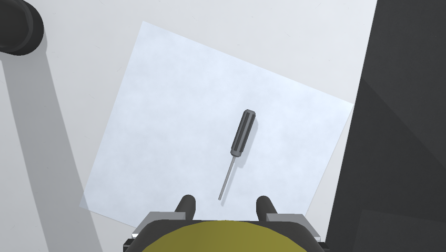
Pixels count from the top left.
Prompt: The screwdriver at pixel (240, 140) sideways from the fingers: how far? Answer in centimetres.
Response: 2.2 to the right

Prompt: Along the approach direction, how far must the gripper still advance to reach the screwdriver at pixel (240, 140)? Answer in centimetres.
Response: 17.0

